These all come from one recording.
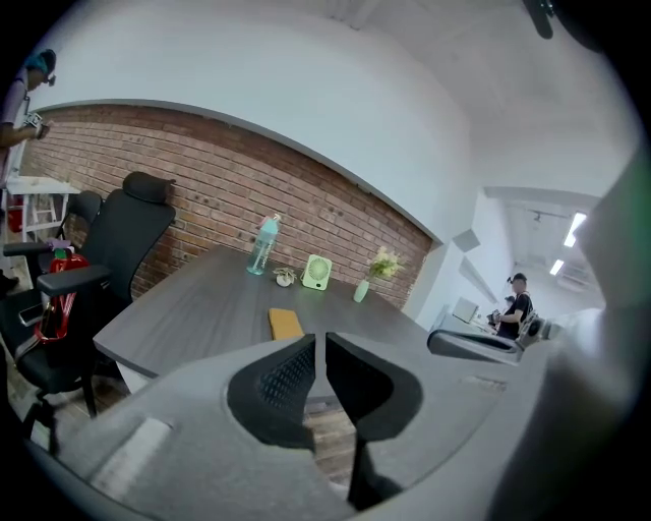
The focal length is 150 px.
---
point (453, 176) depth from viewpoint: 1119 mm.
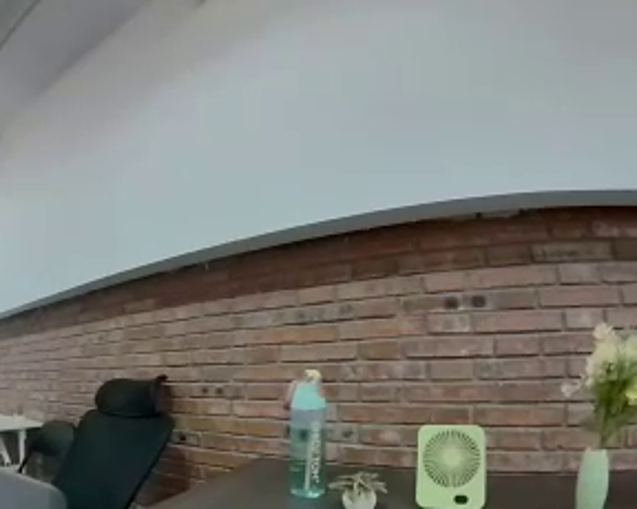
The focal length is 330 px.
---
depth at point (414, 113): 975 mm.
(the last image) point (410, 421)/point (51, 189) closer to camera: Point (410, 421).
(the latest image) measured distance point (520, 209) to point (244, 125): 859 mm.
